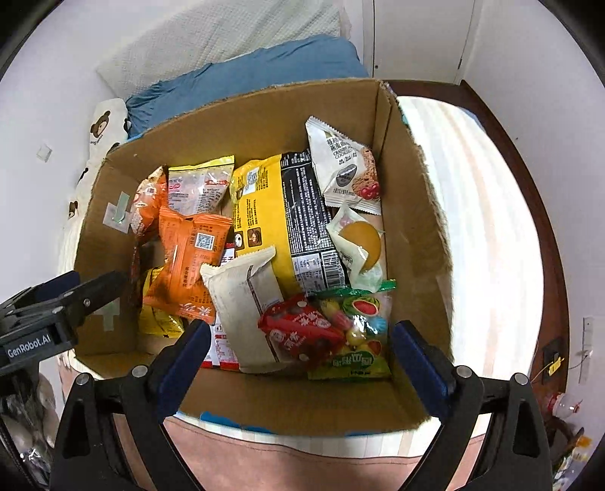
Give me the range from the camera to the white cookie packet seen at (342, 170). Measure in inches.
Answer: 6.7
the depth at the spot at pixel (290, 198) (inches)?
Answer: 7.4
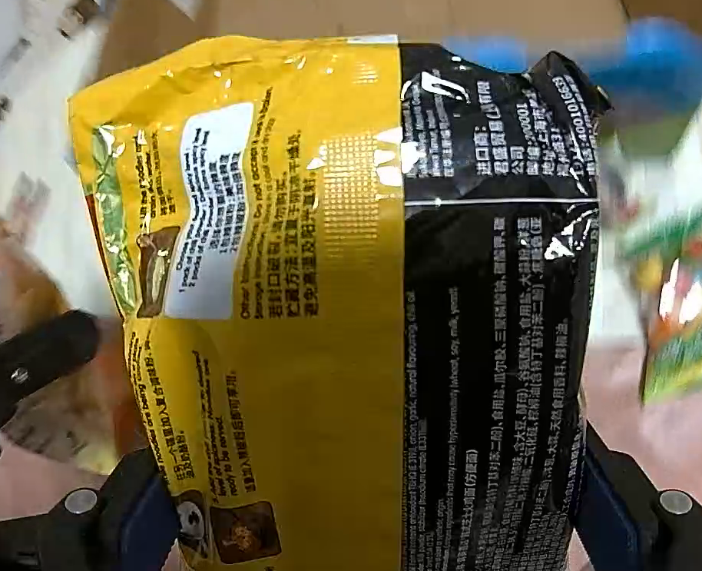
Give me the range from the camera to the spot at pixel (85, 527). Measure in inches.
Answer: 2.5
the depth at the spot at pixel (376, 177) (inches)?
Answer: 2.8
